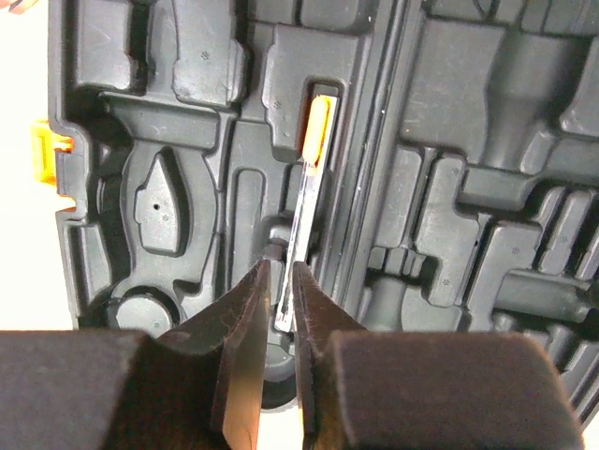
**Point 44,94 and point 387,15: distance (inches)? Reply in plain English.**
Taking depth into account, point 44,94 and point 387,15 are 7.3 inches apart.

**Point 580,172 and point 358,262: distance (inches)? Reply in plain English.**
Taking depth into account, point 580,172 and point 358,262 are 4.6 inches apart.

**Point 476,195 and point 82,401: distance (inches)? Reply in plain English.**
Taking depth into account, point 476,195 and point 82,401 are 7.6 inches apart.

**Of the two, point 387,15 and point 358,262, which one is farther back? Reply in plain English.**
Between point 387,15 and point 358,262, the one lying at greater depth is point 358,262.

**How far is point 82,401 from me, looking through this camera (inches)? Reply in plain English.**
The distance from the camera to point 82,401 is 1.2 inches.

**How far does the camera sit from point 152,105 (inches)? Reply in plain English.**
Point 152,105 appears at a camera distance of 7.3 inches.

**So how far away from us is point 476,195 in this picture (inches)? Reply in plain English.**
From the lens, point 476,195 is about 7.3 inches away.

